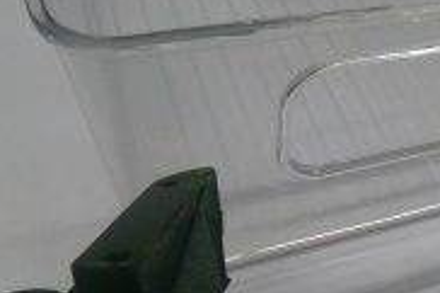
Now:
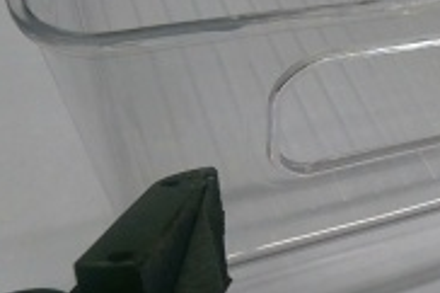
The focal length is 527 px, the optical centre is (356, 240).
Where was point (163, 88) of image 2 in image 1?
[174, 91]
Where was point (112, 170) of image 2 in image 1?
[122, 171]
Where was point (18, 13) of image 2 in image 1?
[37, 16]
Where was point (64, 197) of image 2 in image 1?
[72, 197]
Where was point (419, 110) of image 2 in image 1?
[424, 114]
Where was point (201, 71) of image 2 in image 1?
[213, 75]
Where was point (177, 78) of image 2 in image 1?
[189, 82]
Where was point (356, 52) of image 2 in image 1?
[365, 57]
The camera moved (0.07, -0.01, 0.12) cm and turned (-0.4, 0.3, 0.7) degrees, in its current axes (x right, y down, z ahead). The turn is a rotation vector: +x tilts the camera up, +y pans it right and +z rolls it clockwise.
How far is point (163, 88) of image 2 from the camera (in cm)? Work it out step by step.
In image 1: (174, 91)
Lens distortion: small
With the camera's turn undone = (174, 91) rotated by (0.4, -0.3, -0.7) degrees = (169, 89)
Disparity in x = 169 - 163 = 6 px, too small to triangulate
Estimated depth ≈ 8.4 cm
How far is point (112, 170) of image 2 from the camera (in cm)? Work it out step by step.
In image 1: (122, 171)
Lens distortion: small
With the camera's turn undone = (122, 171) rotated by (0.4, -0.3, -0.7) degrees = (118, 170)
Disparity in x = 118 - 112 = 6 px, too small to triangulate
Estimated depth ≈ 10.0 cm
